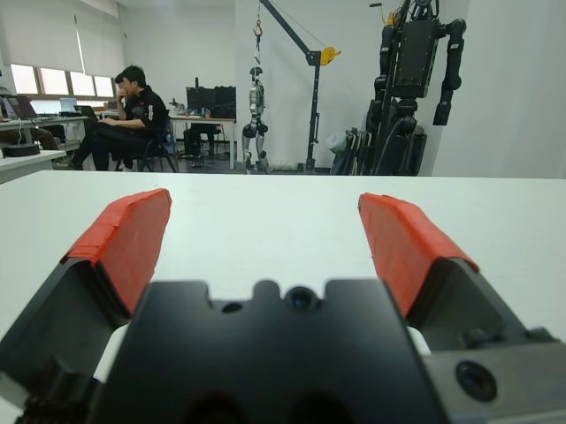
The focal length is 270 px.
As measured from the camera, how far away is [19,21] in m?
3.210

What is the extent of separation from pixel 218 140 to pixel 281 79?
54.95 inches

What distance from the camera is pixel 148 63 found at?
4438 mm

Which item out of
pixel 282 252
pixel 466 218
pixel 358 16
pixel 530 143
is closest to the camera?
pixel 282 252

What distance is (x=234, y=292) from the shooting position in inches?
9.75

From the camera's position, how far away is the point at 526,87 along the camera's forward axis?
6.672 feet

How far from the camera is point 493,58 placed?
209.5cm

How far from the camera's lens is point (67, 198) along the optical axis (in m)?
0.514

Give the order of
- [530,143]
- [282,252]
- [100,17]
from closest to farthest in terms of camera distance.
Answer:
[282,252] → [530,143] → [100,17]

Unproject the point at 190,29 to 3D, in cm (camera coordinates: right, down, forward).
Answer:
(-118.1, -301.4, 413.1)

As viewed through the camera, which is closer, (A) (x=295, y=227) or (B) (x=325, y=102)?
(A) (x=295, y=227)

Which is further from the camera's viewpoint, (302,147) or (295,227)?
(302,147)

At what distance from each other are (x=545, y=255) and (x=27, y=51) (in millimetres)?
5202

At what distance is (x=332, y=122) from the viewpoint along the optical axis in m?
3.571

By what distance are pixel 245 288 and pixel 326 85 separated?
3.745 metres

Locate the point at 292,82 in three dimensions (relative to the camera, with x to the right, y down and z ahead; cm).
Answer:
(33.0, -177.3, 336.9)

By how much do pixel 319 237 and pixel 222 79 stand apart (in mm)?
4687

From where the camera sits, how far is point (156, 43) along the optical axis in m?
4.298

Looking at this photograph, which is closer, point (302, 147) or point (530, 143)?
point (530, 143)

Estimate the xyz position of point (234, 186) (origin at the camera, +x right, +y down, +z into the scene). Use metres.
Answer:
(-0.073, -0.082, 0.615)

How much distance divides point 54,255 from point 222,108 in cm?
402.8

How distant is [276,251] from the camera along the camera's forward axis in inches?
12.86

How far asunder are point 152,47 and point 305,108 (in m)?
2.887
